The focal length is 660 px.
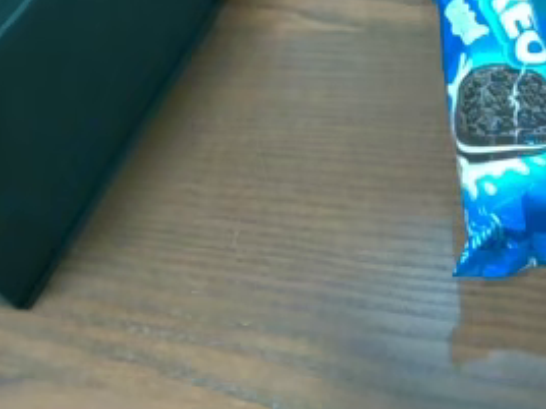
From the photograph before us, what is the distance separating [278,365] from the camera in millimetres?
213

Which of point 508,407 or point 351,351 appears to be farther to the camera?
point 351,351

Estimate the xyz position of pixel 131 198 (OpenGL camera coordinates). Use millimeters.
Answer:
(-55, 2, -265)

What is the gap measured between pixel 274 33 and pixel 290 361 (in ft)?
0.529

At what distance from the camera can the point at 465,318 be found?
0.687 feet

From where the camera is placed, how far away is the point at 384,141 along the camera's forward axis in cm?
25.9

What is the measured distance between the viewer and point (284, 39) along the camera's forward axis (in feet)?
0.998

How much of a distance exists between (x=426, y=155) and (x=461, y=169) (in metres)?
0.041

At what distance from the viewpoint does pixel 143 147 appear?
28.1cm

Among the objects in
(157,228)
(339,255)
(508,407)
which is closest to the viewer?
(508,407)

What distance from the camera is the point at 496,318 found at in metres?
0.208

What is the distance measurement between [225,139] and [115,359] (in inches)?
3.90

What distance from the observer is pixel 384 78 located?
279mm

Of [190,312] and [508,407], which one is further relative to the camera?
[190,312]

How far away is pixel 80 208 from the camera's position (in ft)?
0.862

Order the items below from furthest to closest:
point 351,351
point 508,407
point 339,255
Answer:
point 339,255 → point 351,351 → point 508,407

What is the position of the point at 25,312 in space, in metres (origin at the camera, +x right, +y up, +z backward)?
(-0.089, -0.039, -0.243)

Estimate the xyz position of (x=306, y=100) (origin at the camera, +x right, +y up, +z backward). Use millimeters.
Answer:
(15, 44, -279)

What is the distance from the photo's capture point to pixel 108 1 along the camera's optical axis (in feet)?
0.820

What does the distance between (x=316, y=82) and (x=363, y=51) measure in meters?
0.026

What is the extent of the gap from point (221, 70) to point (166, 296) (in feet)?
0.371

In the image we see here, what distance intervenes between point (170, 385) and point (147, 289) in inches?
1.50

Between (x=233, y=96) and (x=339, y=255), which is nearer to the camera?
(x=339, y=255)
